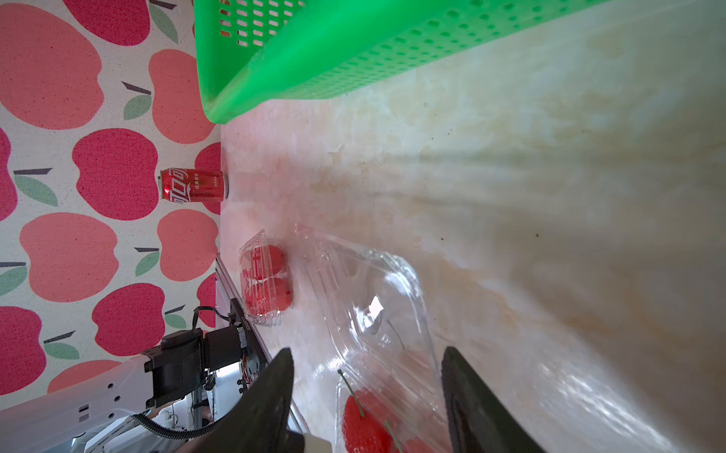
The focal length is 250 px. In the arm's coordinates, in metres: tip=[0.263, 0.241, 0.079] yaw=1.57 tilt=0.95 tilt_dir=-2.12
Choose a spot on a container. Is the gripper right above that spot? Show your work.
Container: pixel (276, 49)
Spot straight below the gripper: (460, 319)
Error right in the image ≈ -0.032 m
Error up in the image ≈ 0.115 m
Image right, in the arm's axes = (cos(yaw), sin(yaw)) = (cos(1.57), sin(1.57)) = (0.001, 1.000)
Image up, in the arm's axes = (-sin(yaw), cos(yaw)) = (-1.000, 0.001)
Move = error right × image right + error up × image up = -0.032 × (0.001, 1.000) + 0.115 × (-1.000, 0.001) = (-0.115, -0.032) m
New position = tip + move = (0.263, 0.241) + (-0.115, -0.032) = (0.148, 0.209) m
Length of the move = √((-0.115)² + (-0.032)²) = 0.119 m
Lined up (within 0.02 m)? 0.119 ≥ 0.02, so no
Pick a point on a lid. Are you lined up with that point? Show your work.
Lid: pixel (366, 287)
Spot straight below the gripper: (460, 319)
Error right in the image ≈ -0.078 m
Error up in the image ≈ 0.001 m
Image right, in the arm's axes = (cos(yaw), sin(yaw)) = (cos(1.57), sin(1.57)) = (0.001, 1.000)
Image up, in the arm's axes = (-sin(yaw), cos(yaw)) = (-1.000, 0.001)
Move = error right × image right + error up × image up = -0.078 × (0.001, 1.000) + 0.001 × (-1.000, 0.001) = (-0.001, -0.078) m
New position = tip + move = (0.263, 0.241) + (-0.001, -0.078) = (0.262, 0.163) m
Length of the move = √((-0.001)² + (-0.078)²) = 0.078 m
Lined up (within 0.02 m)? 0.078 ≥ 0.02, so no
